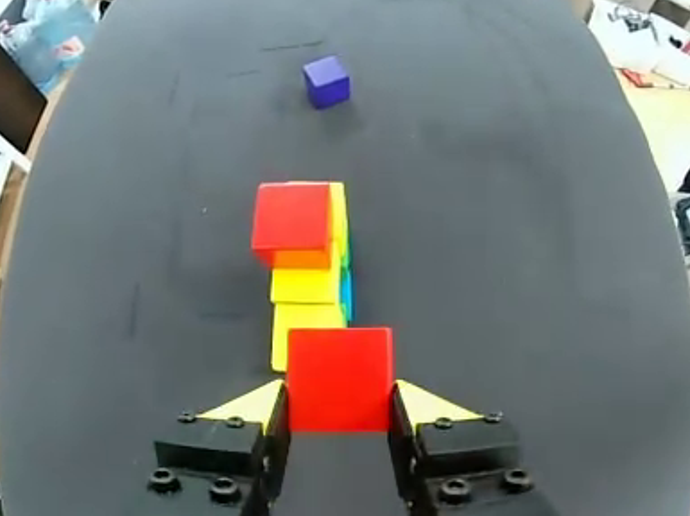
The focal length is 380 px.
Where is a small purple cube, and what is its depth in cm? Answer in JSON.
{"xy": [327, 81], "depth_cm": 29.4}
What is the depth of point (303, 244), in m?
0.149
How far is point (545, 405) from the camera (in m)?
0.228
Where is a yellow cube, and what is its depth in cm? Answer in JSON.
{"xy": [291, 316], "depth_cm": 17.0}
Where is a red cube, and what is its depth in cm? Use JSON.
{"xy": [339, 377], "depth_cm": 10.1}
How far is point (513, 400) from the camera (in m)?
0.232
